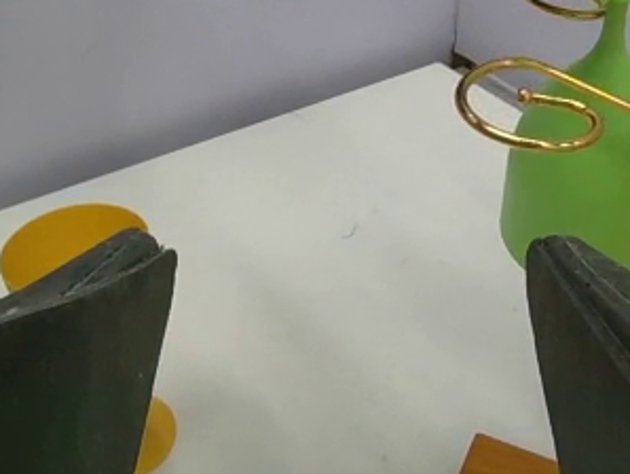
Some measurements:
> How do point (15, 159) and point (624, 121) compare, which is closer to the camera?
point (624, 121)
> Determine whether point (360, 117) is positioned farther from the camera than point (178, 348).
yes
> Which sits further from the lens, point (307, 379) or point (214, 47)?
point (214, 47)
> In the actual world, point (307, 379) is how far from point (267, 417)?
1.7 inches
